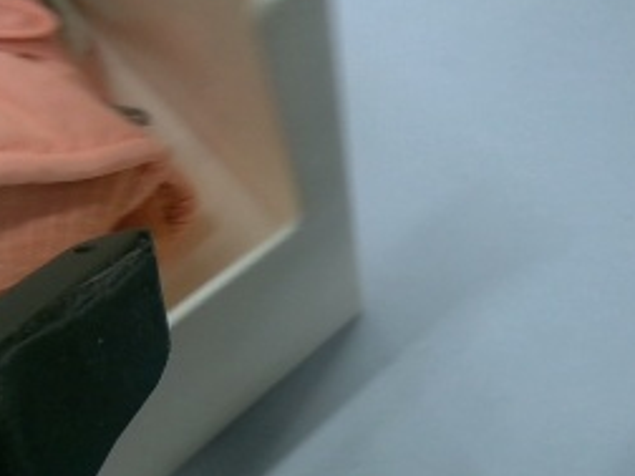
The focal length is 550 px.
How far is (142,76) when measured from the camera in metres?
0.250

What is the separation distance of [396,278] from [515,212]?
59 millimetres

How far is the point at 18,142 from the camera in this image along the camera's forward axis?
154 mm

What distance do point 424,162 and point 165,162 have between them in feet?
0.361

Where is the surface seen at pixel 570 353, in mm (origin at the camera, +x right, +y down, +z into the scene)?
(95, 44, 194)

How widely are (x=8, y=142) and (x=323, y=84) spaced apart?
8.6cm

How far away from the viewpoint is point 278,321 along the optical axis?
171 mm

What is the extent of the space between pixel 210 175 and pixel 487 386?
0.469 feet

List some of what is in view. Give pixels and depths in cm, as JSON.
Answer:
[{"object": "glove", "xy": [1, 149], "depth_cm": 15.0}]

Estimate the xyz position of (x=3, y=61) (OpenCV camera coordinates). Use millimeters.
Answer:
(-88, -50, 170)

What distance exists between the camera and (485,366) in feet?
0.639

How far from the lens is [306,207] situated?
0.143m

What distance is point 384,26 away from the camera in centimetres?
27.5

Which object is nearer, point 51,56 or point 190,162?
point 51,56

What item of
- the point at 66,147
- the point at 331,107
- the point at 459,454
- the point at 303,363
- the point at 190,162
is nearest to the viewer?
the point at 331,107

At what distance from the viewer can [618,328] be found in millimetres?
196

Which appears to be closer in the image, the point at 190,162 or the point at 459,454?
the point at 459,454

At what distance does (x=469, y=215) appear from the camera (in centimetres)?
22.4
